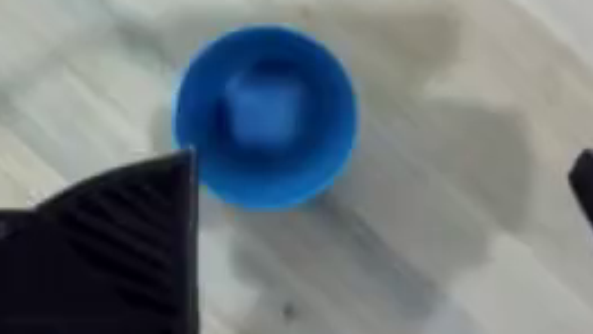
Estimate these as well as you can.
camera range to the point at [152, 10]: 17.2 inches
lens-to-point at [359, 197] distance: 17.6 inches
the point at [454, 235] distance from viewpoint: 17.7 inches
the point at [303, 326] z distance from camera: 17.6 inches
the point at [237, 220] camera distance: 17.5 inches
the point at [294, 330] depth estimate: 17.6 inches
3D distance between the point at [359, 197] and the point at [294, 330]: 3.1 inches
